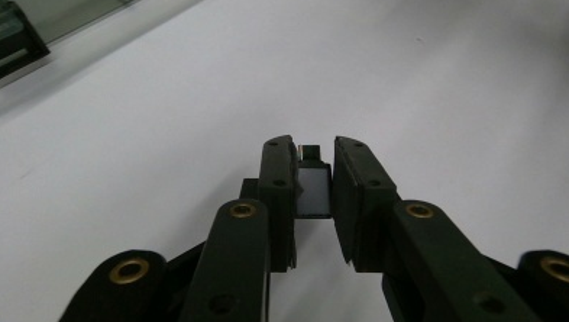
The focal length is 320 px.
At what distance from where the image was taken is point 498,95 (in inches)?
6.88

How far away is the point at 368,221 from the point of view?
7.8cm

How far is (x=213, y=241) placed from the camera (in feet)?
0.200

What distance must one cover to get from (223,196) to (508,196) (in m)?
0.132

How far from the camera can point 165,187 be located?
0.404 ft

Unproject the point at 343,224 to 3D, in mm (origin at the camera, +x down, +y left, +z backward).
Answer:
(18, -17, -90)

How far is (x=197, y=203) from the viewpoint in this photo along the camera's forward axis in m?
0.122

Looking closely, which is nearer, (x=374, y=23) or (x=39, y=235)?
(x=39, y=235)

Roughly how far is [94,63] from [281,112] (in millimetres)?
88

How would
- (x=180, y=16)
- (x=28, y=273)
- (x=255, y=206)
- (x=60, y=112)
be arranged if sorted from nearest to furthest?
1. (x=255, y=206)
2. (x=28, y=273)
3. (x=60, y=112)
4. (x=180, y=16)

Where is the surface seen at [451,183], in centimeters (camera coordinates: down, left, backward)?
(1.0, -7.7, -14.3)

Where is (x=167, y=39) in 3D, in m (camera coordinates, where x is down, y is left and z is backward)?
(-0.060, 0.058, -0.157)

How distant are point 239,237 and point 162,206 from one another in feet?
0.226

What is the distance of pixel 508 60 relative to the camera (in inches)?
7.49

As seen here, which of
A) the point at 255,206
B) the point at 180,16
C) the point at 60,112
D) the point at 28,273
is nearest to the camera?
the point at 255,206

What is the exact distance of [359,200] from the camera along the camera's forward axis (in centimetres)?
7.8

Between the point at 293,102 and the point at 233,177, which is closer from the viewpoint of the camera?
the point at 233,177

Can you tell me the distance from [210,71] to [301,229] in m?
0.086

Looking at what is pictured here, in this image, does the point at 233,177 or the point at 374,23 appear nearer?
the point at 233,177

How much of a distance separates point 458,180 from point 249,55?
11.8 cm

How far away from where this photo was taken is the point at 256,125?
0.465ft

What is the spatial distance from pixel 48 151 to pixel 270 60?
0.104 m

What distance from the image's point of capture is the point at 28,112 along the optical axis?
12.9cm
